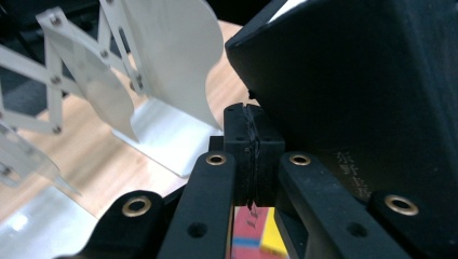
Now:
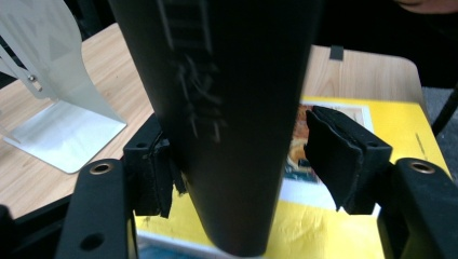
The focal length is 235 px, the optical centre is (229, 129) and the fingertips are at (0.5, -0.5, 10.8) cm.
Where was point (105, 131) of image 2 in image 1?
[202, 137]
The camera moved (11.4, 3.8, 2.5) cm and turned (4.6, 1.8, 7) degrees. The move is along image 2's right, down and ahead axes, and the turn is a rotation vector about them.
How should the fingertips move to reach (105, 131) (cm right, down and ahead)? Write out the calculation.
Match in image 1: (202, 137)
Lens distortion: small
Without the rotation = (202, 137) rotated by (-4.6, -1.8, -7) degrees = (197, 160)
Disparity in x = 197 − 105 = 92 px
Pixels from centre = 197 − 229 = -32 px
Depth = (focal length × move right − pixels from centre × move ahead) ÷ disparity = (235 × 11.4 − (-32) × 2.5) ÷ 92 = (2679 − (-80)) ÷ 92 = 2759 ÷ 92 = 30.0 cm
Right of the camera = (x − centre x) × depth ÷ focal length = (105 − 229) × 30.0 ÷ 235 = -15.8 cm
Down from the camera = (y − centre y) × depth ÷ focal length = (131 − 129) × 30.0 ÷ 235 = 0.3 cm
Offset = (right, down, depth) − fingertips = (-15.8, 0.3, 30.0) − (0.5, -0.5, 10.8) = (-16.3, 0.8, 19.2) cm
Between the fingers? no
